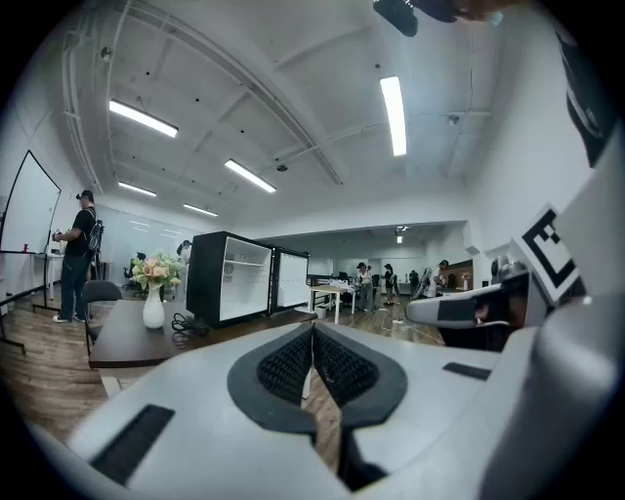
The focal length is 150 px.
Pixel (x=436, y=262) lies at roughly 4265mm from the camera.
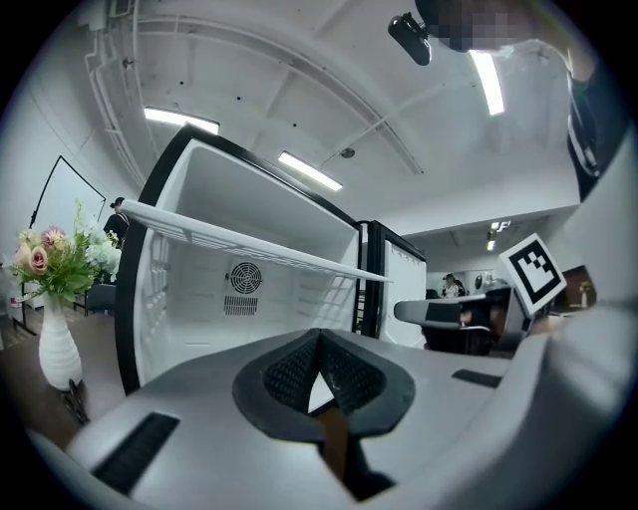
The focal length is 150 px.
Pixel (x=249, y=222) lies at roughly 355mm from the camera.
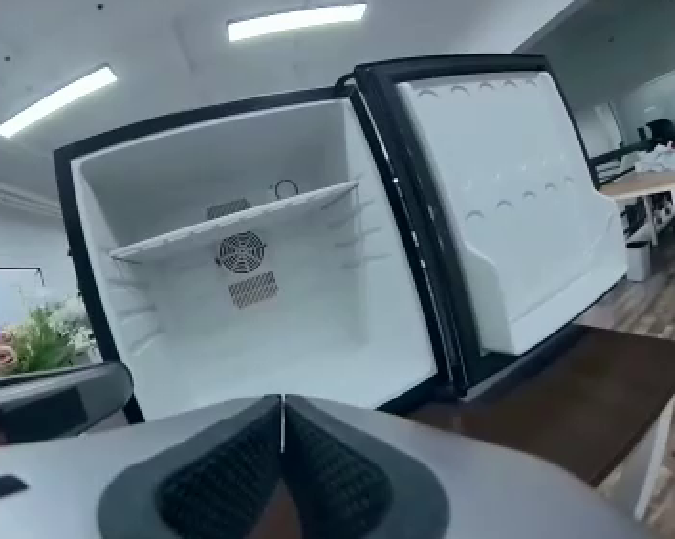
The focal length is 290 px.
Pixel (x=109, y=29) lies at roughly 1683mm from the camera.
